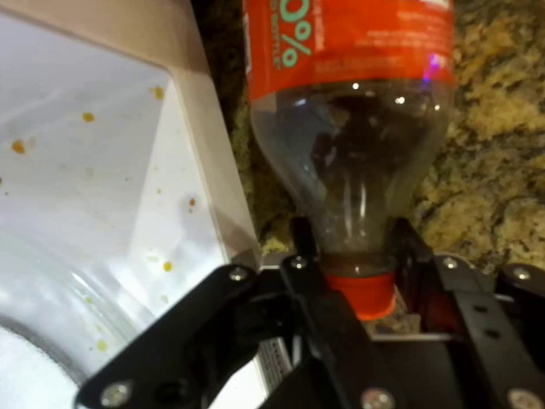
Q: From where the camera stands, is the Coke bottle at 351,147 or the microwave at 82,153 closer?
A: The Coke bottle.
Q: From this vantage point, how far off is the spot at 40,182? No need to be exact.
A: Roughly 176 millimetres.
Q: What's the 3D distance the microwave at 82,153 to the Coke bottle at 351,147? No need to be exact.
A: Roughly 107 millimetres.
